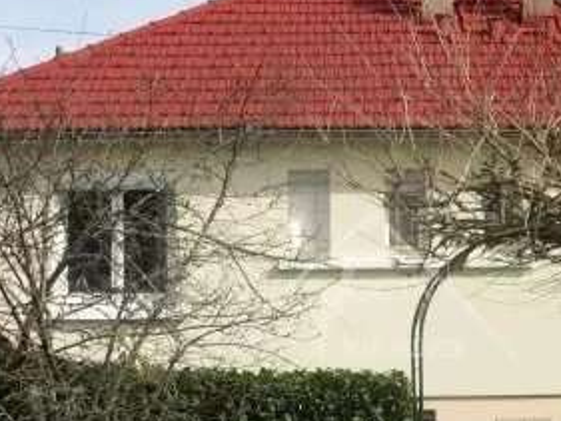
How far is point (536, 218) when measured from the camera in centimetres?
856

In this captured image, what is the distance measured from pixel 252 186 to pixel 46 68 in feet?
10.0

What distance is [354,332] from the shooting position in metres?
15.2

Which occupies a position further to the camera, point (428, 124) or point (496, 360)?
point (496, 360)

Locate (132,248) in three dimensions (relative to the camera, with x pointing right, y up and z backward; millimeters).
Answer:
(-1075, -280, -10244)

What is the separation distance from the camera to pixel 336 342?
1522cm

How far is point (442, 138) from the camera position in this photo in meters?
9.76

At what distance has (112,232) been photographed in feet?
32.9

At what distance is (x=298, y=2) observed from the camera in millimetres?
17773

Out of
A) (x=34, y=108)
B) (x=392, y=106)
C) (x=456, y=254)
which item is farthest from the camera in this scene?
(x=392, y=106)

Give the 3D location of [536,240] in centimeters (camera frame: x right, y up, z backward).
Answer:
(162, -19, -872)

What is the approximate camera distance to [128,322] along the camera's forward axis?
985 centimetres

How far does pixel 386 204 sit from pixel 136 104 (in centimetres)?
634

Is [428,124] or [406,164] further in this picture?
[406,164]

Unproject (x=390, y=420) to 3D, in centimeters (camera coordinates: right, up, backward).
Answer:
(83, -160, -1047)

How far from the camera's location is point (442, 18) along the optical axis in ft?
49.9

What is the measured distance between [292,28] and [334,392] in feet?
25.2

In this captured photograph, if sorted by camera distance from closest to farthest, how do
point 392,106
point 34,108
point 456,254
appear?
point 456,254 < point 34,108 < point 392,106

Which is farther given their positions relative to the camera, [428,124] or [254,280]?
[254,280]

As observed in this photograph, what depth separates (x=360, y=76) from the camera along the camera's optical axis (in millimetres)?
15907

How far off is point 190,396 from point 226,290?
1.48m

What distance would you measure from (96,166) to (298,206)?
5.48m

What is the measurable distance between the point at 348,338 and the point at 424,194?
6050 mm
